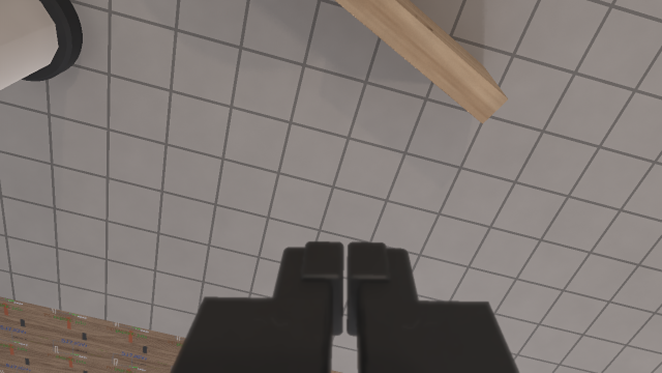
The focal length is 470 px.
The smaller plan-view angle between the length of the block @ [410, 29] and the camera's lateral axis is 38 degrees.
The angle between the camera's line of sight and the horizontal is 59 degrees.
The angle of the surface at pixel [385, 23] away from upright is 90 degrees.
